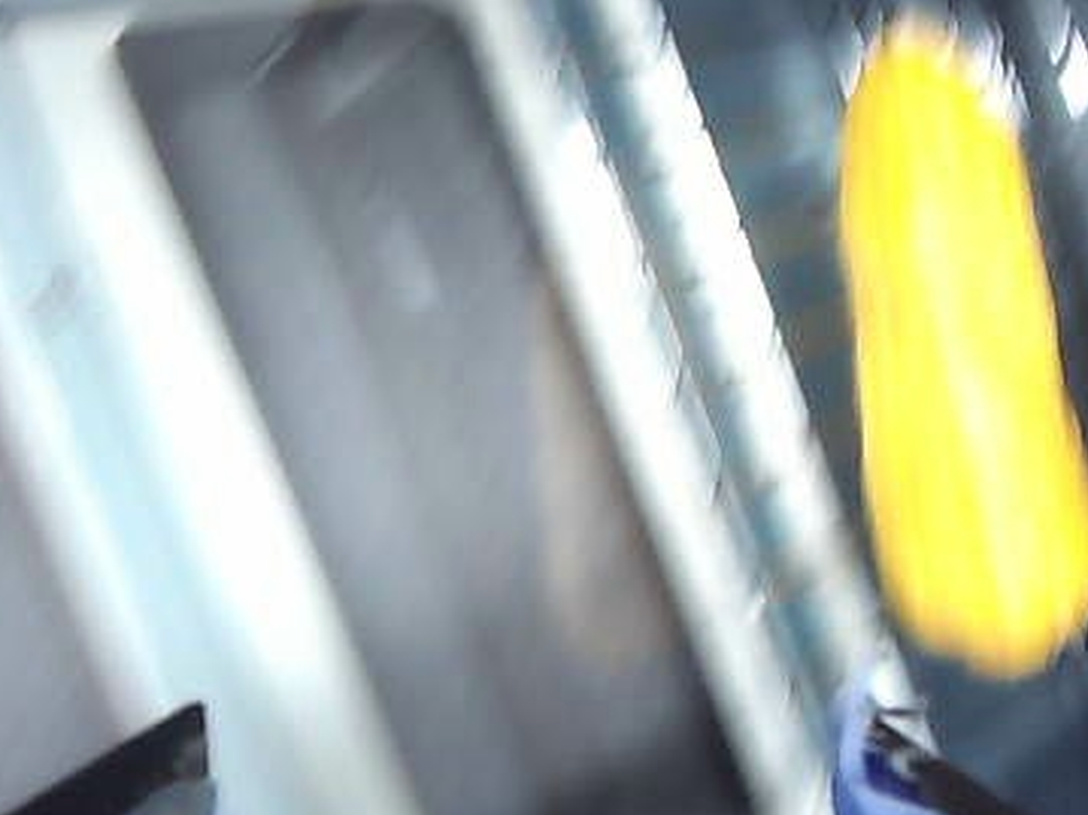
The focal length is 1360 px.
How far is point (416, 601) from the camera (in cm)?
32.5
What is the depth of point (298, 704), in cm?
29.2
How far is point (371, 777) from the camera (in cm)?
30.9
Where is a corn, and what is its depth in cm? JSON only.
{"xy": [980, 489], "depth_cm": 28.0}
